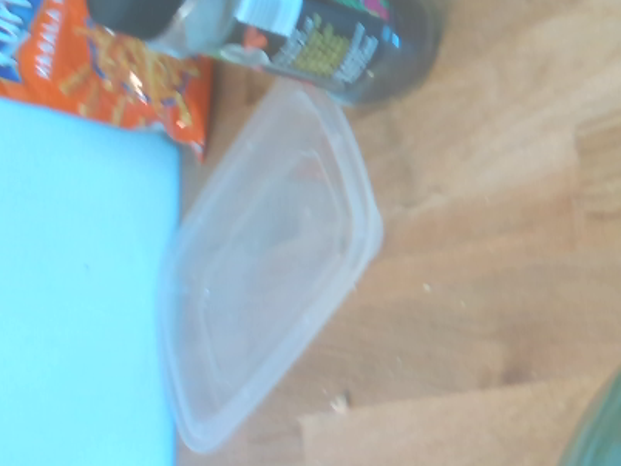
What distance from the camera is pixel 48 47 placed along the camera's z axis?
0.581m

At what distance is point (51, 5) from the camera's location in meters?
0.577

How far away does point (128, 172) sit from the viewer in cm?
63.4

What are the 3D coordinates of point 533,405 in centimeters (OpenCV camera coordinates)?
(8.5, 6.6, 36.4)

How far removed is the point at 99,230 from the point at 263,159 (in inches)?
5.36

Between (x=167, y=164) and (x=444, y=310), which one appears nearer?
(x=444, y=310)

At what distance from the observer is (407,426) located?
0.419 metres

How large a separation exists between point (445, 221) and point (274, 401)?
15.4cm

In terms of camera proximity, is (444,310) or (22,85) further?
(22,85)

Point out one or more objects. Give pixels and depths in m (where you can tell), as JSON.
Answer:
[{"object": "orange snack bag", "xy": [57, 20], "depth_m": 0.580}, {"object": "clear container", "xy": [268, 260]}]

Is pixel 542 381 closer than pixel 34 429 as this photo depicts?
Yes

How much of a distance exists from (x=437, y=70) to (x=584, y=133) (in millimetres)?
91

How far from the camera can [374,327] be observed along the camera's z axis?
0.443 m

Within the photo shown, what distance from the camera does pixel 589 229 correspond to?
1.149 feet

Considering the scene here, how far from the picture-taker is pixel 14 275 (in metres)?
0.572

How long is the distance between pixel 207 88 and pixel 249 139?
80 millimetres

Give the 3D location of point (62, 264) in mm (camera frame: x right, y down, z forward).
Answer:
(-156, 20, 591)

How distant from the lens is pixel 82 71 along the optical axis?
1.943 ft
